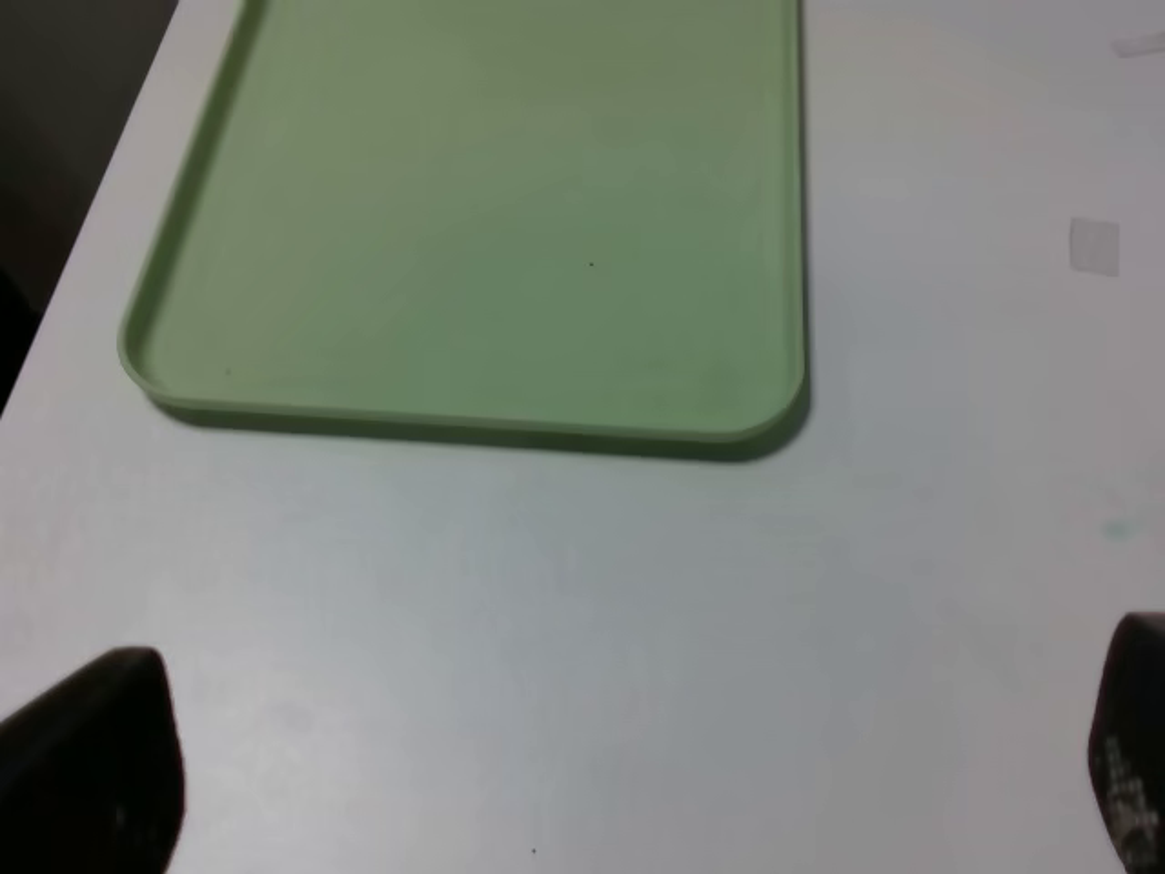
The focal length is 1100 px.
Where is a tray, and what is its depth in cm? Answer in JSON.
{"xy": [494, 219], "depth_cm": 48.2}
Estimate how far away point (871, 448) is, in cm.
41.9
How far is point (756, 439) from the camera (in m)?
0.422
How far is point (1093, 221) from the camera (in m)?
0.478
